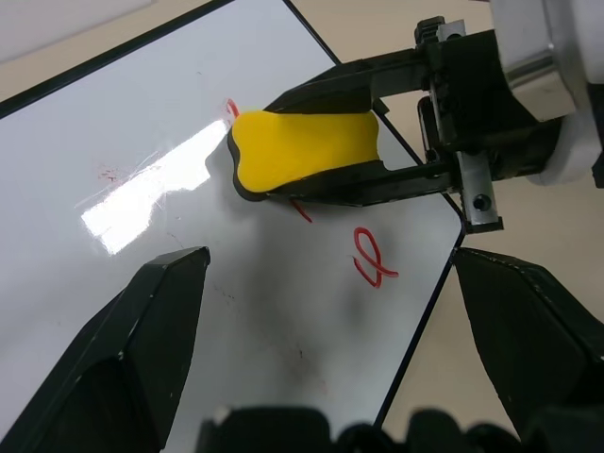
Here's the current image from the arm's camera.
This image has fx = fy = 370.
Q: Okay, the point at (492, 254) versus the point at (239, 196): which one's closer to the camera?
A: the point at (492, 254)
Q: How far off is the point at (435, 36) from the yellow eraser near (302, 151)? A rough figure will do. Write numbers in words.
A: seven centimetres
